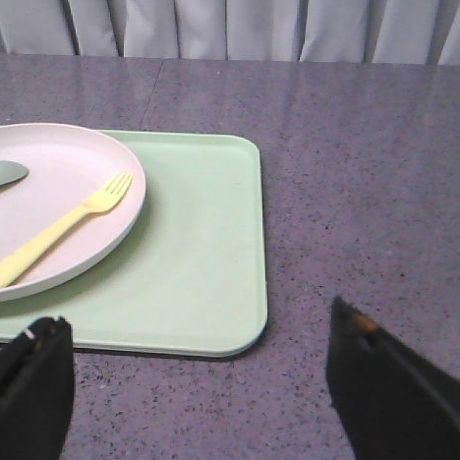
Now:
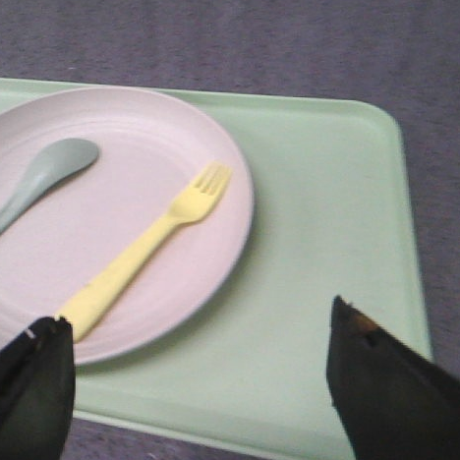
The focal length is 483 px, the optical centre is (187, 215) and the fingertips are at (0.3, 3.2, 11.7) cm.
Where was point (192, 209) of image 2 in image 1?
[101, 205]
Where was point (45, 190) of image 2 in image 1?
out of view
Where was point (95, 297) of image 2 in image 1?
[16, 262]
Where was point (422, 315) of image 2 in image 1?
[264, 263]
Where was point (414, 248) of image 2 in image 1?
[264, 225]
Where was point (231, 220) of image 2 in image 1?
[129, 207]
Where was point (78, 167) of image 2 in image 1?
[8, 180]
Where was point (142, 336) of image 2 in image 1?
[49, 284]
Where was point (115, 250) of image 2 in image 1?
[36, 234]
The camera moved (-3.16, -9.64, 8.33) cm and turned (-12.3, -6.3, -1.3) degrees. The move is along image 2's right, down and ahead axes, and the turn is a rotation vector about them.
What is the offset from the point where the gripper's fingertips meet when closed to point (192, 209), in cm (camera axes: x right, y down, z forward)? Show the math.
Same point in image 1: (101, 205)
Lens distortion: small
With the camera's turn undone = (101, 205) rotated by (12.3, 6.3, 1.3) degrees = (155, 99)
Parallax in y = 99 - 209 = -110 px
Pixels from centre = 99 - 215 = -116 px
Depth = (focal length * move down - pixels from centre * move ahead) / parallax = (483 * (-9.64) - (-116) * 8.33) / (-110) = (-4656.12 - (-966.28)) / (-110) = -3689.84 / (-110) = 33.5 cm
Right of the camera = (x - centre x) * depth / focal length = (192 - 187) * 33.5 / 483 = 0.3 cm
Down from the camera = (y - centre y) * depth / focal length = (209 - 215) * 33.5 / 483 = -0.4 cm
From the fingertips = (right, down, depth) - fingertips = (0.3, -0.4, 33.5) - (0.3, 3.2, 11.7) = (0.0, -3.6, 21.8) cm
Is that point where the fingertips would close? no
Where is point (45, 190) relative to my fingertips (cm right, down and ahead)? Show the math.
Same point in image 1: out of view, so can't triangulate
Depth ≈ 34.8 cm
Right of the camera = (x - centre x) * depth / focal length = (45 - 187) * 34.8 / 483 = -10.2 cm
Down from the camera = (y - centre y) * depth / focal length = (190 - 215) * 34.8 / 483 = -1.8 cm
From the fingertips = (right, down, depth) - fingertips = (-10.2, -1.8, 34.8) - (0.3, 3.2, 11.7) = (-10.5, -5.0, 23.1) cm
Is that point where the fingertips would close? no
